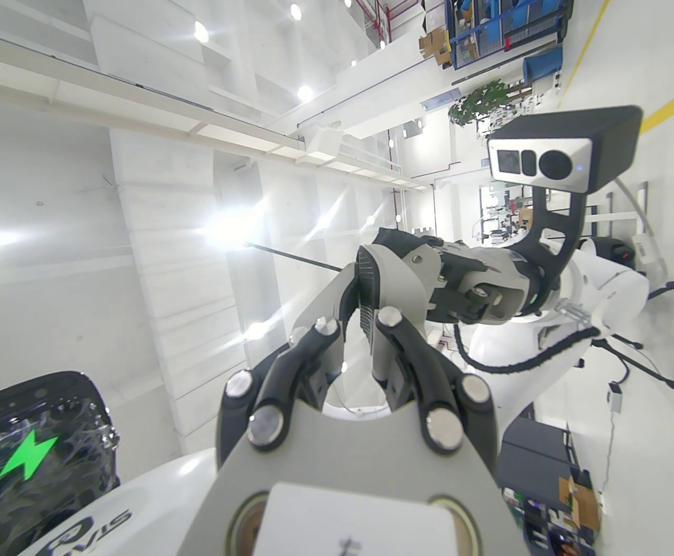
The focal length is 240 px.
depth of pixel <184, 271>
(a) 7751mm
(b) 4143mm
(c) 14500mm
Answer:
b
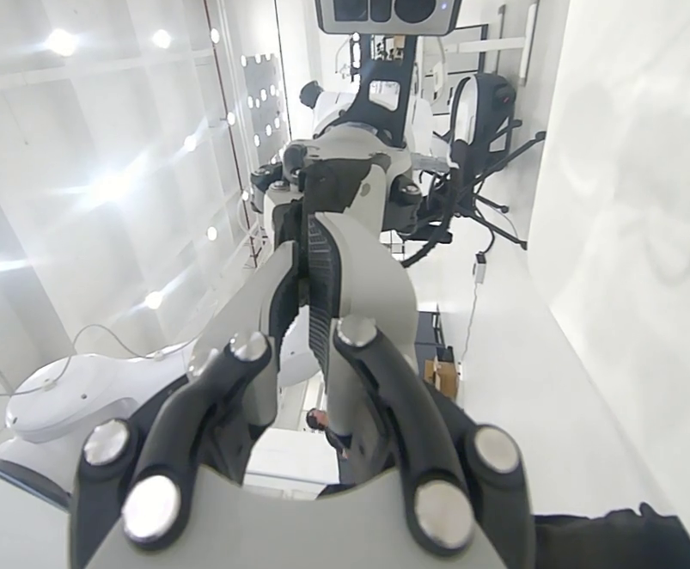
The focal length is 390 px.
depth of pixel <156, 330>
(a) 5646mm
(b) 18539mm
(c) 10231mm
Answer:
a
